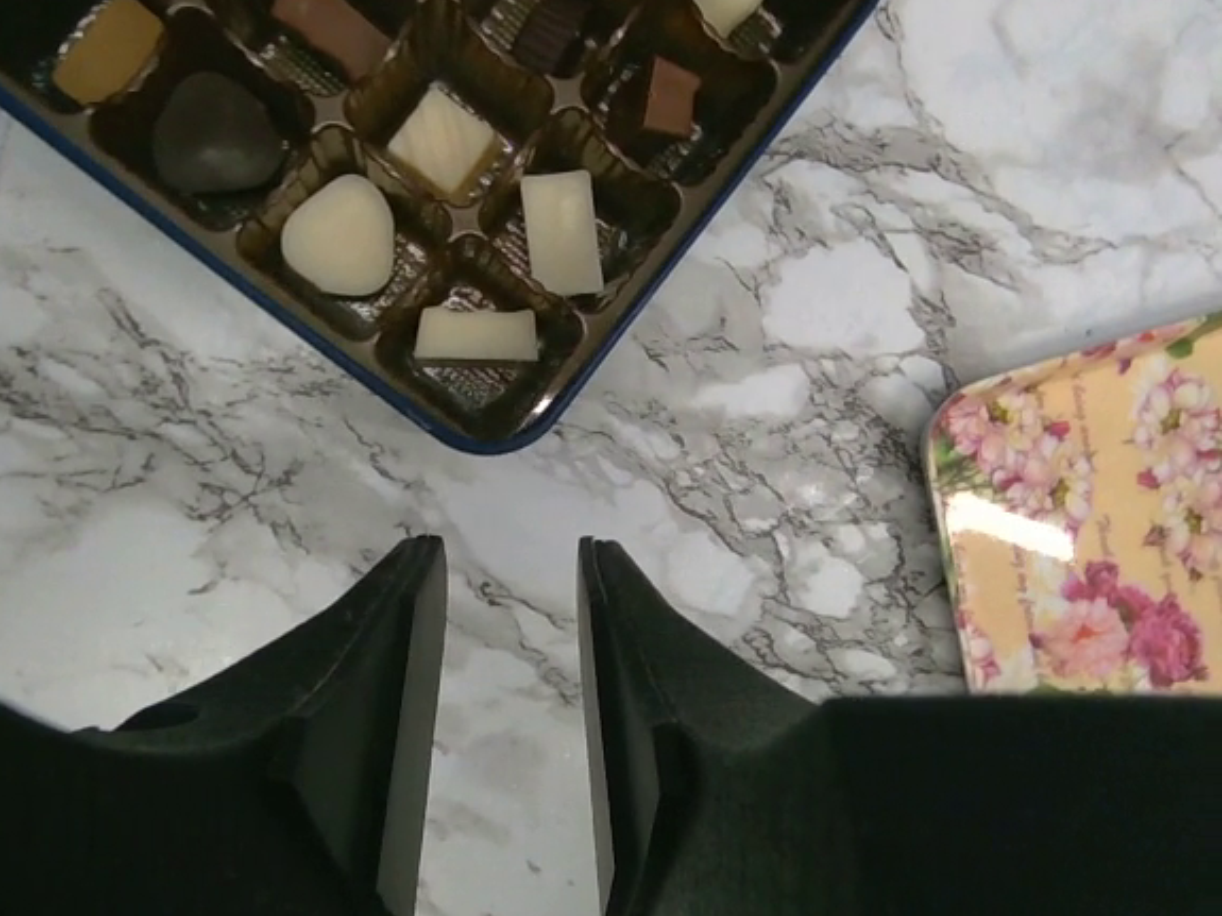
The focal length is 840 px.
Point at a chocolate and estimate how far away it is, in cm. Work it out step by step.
Position in the image: (217, 145)
Endpoints: (154, 133), (279, 133)
Span in pixels = 279 - 154 = 125 px
Actual span ≈ 3.2 cm
Depth = focal length * actual span / span in pixels = 840 * 3.2 / 125 = 21.5 cm
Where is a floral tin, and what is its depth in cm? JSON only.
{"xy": [1074, 466], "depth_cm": 29.7}
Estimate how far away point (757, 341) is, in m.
0.28
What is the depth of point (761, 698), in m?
0.08
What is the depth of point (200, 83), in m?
0.22
